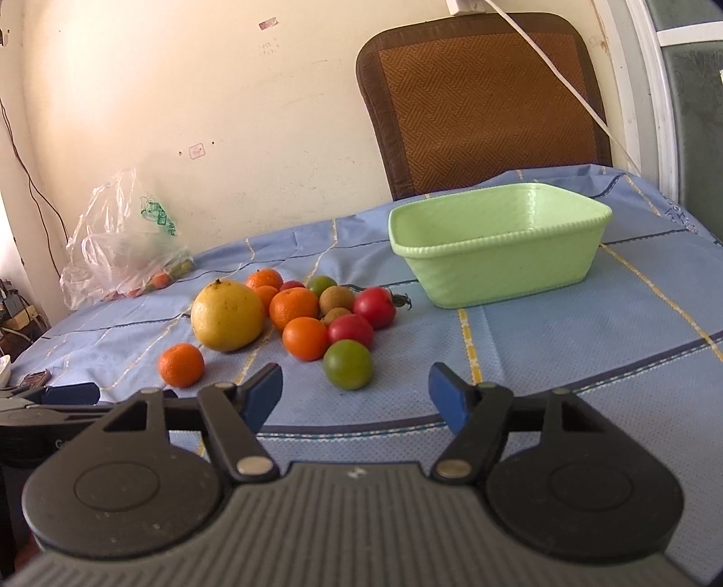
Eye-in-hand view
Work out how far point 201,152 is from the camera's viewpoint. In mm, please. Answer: Point 201,152 sits about 537 millimeters away.
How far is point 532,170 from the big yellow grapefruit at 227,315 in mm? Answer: About 464 millimeters apart.
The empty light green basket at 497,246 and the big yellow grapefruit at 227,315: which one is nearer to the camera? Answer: That's the empty light green basket.
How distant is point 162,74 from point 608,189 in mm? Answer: That's roughly 784 millimeters.
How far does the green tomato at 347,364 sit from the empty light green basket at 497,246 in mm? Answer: Best guess: 116 millimeters.
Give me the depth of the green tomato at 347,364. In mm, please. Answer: Maybe 185 millimeters.
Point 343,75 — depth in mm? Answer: Somewhere near 447 millimeters.
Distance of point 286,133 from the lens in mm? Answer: Looks like 504 millimeters.
